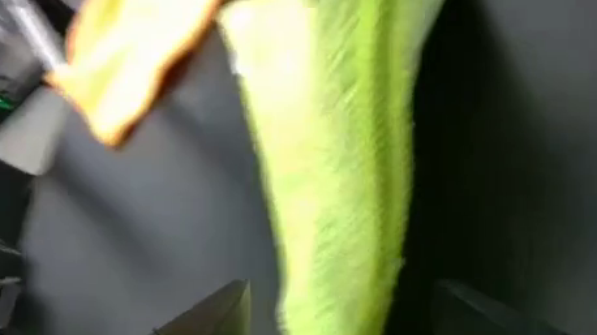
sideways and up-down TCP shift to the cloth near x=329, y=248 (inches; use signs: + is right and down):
[-0.1, -0.6]
